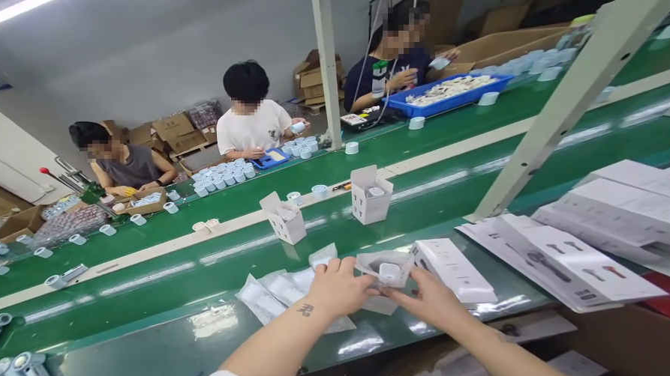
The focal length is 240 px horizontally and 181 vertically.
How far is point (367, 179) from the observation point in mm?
794

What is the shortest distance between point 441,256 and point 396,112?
3.577ft

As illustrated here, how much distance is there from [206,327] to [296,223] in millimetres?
474

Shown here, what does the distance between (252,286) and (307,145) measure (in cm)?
97.7

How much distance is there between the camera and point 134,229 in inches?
37.94

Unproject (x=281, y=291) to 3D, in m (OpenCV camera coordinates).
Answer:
(-0.122, 0.357, 0.579)

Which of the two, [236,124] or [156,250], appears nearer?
[156,250]

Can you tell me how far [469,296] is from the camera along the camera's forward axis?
0.603 metres

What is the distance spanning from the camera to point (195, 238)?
2.648 feet

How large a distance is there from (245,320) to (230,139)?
1.265 meters

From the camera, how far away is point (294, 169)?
1.410 metres

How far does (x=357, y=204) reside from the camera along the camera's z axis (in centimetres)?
81.9

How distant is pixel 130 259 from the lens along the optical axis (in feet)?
2.331

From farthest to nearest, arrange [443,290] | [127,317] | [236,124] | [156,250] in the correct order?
[236,124] > [156,250] > [127,317] > [443,290]

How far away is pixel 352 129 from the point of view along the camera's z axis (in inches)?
57.31

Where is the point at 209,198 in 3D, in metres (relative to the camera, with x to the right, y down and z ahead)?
(-0.594, 0.052, 1.069)

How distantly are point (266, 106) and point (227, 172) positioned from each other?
50.3cm

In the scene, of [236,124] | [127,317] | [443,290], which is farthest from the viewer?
[236,124]

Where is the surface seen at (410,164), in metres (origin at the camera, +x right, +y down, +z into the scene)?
(0.267, -0.109, 1.148)

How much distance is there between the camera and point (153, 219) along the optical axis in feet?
3.185

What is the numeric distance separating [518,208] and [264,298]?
0.794 meters
